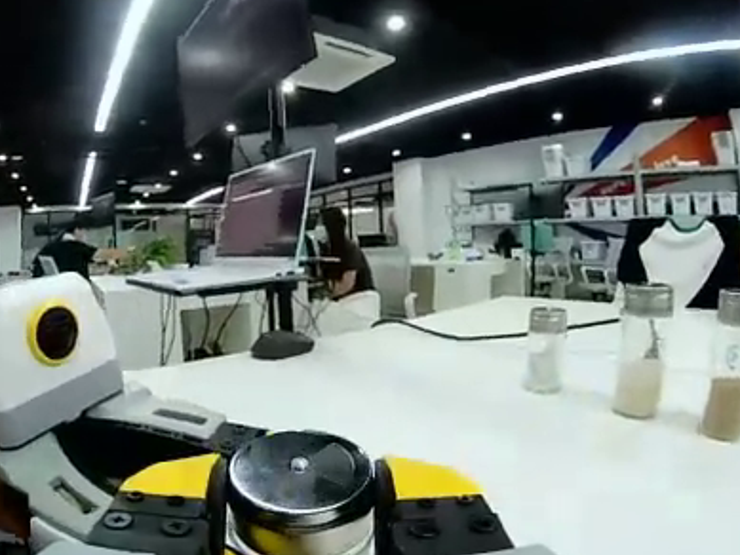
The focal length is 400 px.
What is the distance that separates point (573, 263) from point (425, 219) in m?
2.362

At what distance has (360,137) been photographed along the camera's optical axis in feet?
18.154

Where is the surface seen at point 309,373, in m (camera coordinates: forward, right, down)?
(0.499, -0.076, 0.123)

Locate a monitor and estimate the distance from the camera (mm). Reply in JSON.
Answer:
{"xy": [271, 204], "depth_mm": 812}

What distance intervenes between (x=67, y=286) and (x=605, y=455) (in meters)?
0.361

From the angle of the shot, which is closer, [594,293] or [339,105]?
[594,293]

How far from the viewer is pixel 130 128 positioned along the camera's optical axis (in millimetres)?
4367

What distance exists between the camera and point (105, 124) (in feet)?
12.336

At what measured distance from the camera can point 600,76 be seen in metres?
3.765

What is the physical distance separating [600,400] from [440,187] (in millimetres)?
6002

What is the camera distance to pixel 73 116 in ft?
11.908

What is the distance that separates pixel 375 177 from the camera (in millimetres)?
6141

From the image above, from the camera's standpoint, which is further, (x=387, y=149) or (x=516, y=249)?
(x=387, y=149)

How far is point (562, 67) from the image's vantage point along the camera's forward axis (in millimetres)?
3114

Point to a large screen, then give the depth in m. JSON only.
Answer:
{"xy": [244, 10], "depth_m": 0.687}

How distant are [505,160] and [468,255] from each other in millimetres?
2166

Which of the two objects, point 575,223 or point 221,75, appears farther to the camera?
point 575,223

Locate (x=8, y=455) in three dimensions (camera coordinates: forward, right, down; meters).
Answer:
(0.093, -0.130, 0.068)

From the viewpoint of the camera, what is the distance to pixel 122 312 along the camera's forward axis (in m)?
1.713
